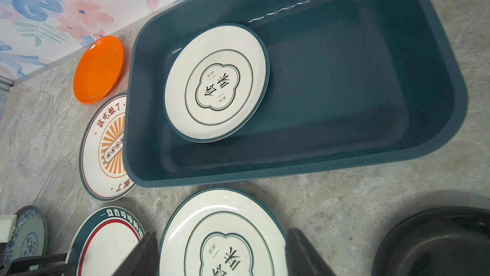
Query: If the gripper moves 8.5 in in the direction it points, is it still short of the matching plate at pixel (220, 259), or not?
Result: Nope.
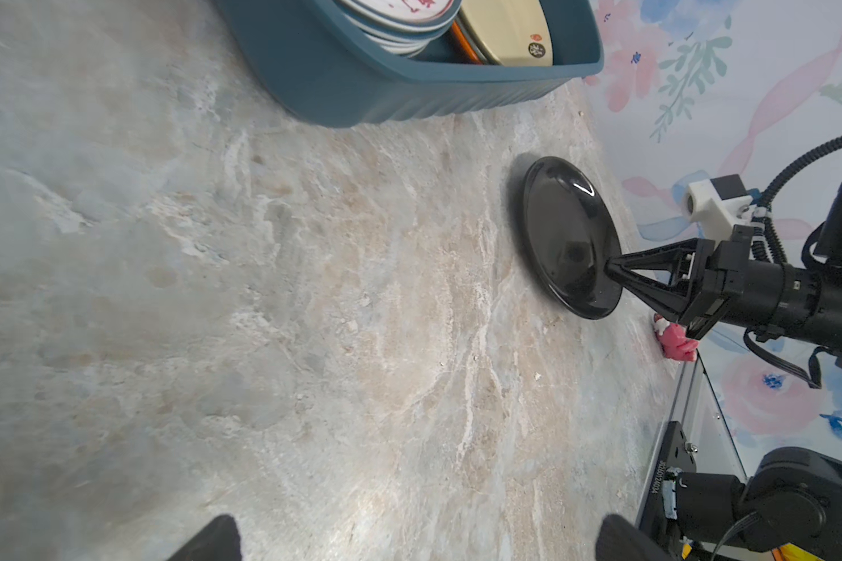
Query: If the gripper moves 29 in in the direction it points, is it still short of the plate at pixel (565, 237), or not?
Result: Nope.
